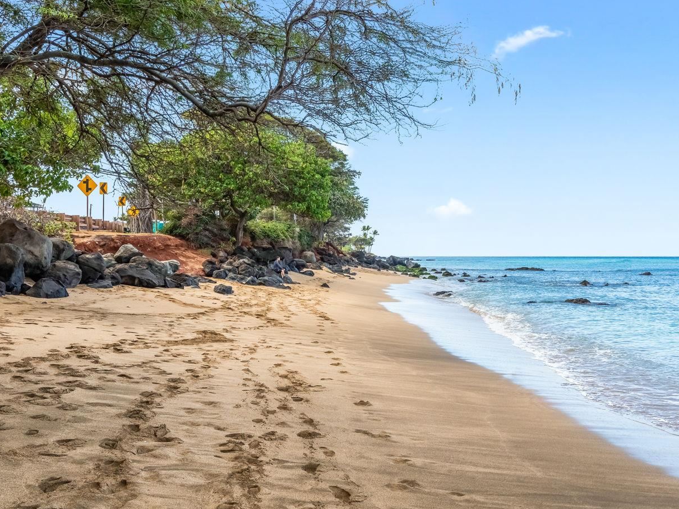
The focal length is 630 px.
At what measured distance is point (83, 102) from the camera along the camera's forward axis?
8169mm

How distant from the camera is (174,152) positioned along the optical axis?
851cm

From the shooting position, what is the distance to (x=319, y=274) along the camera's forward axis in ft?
103

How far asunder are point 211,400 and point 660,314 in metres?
19.7

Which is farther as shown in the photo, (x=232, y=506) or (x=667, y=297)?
(x=667, y=297)

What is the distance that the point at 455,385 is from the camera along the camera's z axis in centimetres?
801

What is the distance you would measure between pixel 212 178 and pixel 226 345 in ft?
25.4

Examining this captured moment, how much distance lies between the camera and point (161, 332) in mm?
10339

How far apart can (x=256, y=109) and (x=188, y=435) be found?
3.75 metres

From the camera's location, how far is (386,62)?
6.86m

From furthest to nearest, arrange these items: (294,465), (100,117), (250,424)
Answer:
(100,117), (250,424), (294,465)

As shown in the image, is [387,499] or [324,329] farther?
[324,329]

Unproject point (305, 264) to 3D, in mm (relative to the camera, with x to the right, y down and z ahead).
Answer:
(-1737, 500, 33348)

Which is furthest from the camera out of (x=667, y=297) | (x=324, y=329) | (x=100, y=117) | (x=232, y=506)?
(x=667, y=297)

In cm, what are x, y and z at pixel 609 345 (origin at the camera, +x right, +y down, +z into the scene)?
(587, 196, 1322)

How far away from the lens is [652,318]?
19.5 m

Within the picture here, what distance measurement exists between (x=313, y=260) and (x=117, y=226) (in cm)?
1595

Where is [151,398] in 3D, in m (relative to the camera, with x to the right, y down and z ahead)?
(-1.66, 1.28, 5.79)

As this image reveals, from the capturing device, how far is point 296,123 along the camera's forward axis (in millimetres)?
7509

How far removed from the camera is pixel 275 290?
67.7ft

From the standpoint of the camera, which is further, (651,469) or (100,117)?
(100,117)

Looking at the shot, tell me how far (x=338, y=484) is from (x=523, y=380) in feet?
18.0

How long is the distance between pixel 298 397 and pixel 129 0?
4.18 metres
